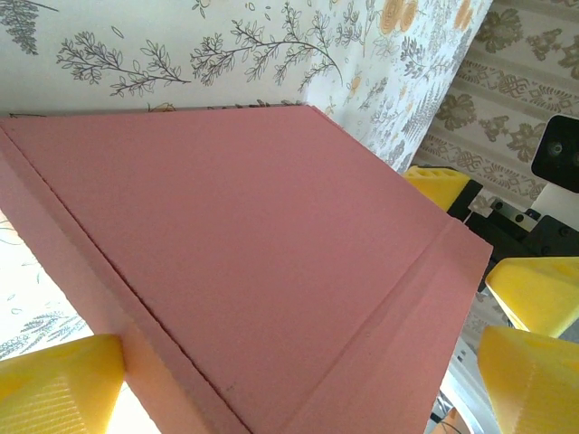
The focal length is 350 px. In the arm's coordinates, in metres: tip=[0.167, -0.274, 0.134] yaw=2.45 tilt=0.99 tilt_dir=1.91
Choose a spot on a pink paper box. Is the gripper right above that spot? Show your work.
Pink paper box: at (284, 289)
Spot straight below the gripper: (299, 346)
Offset right in the picture: about 0.014 m (measured parallel to the ground, though from here the point appears left of the landing spot)
Offset up in the picture: about -0.006 m (measured parallel to the ground, though from here the point appears above the landing spot)
Picture right, in the arm's axes = (cos(yaw), sin(yaw)) = (cos(2.45), sin(2.45)) = (-0.770, 0.638)
Picture up, in the arm's axes = (-sin(yaw), cos(yaw)) = (-0.638, -0.770)
Move = offset right * picture right + offset up * picture up = 0.014 * (-0.770, 0.638) + (-0.006) * (-0.638, -0.770) = (-0.007, 0.014) m
Target = tip + move = (0.167, -0.274) + (-0.007, 0.014) = (0.160, -0.260) m
Distance to move = sqrt((-0.007)^2 + 0.014^2) = 0.016 m
Lined up (within 0.02 m)? 0.016 < 0.02, so yes
